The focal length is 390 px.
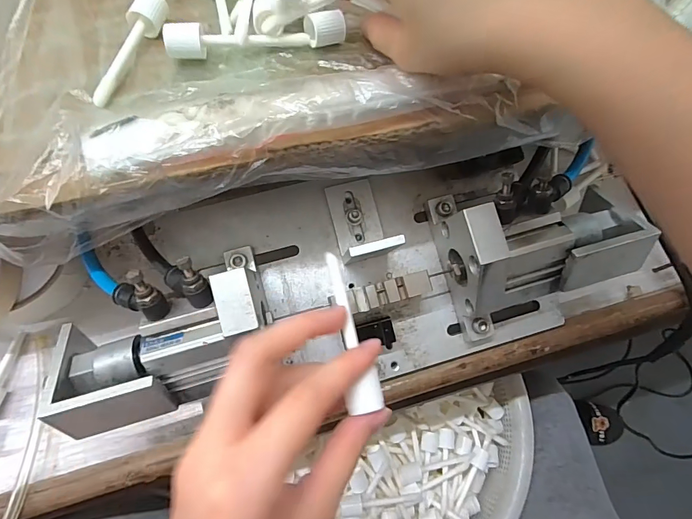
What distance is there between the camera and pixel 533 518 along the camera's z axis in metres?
0.401

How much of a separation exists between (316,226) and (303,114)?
0.115 m

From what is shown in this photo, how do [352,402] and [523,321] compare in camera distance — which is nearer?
[352,402]

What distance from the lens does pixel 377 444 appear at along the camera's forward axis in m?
0.430

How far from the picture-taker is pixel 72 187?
0.193 metres

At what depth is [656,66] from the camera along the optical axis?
136 millimetres

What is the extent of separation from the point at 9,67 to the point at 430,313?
0.953 feet

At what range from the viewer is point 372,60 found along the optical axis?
0.760 feet

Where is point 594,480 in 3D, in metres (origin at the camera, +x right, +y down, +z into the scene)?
(0.279, 0.246, 0.440)

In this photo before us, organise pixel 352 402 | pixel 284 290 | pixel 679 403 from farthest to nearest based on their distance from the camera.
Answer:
pixel 679 403 → pixel 284 290 → pixel 352 402

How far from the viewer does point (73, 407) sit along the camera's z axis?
0.692 ft

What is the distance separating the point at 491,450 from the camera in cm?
46.5

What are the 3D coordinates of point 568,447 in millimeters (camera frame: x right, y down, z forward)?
(259, 217, 455)

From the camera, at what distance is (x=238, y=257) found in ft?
0.894

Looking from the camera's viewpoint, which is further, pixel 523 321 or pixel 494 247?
pixel 523 321

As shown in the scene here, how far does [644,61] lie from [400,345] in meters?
0.218

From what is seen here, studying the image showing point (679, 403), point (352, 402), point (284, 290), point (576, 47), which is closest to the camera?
point (576, 47)

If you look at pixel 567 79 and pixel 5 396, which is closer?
pixel 567 79

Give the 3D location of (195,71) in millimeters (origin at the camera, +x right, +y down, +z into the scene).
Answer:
(-90, -113, 230)

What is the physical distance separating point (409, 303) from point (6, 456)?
326mm

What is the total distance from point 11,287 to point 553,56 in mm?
379

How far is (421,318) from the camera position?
0.297 meters

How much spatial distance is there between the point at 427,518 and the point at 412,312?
0.265m
